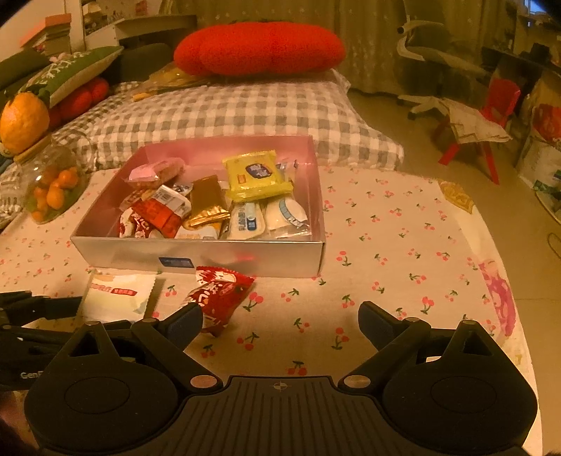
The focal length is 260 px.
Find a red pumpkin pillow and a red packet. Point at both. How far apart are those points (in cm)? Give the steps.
Red pumpkin pillow: at (242, 48), depth ≈ 36.1 cm
Red packet: at (223, 290), depth ≈ 19.7 cm
Offset across the image ≈ 37.5 cm
Depth offset = 36.1 - 19.7 = 16.4 cm
Straight-line distance = √(offset across the image² + depth offset²) = √(37.5² + 16.4²) = 40.9 cm
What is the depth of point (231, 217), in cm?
25.0
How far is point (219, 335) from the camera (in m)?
0.192
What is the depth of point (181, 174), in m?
0.350
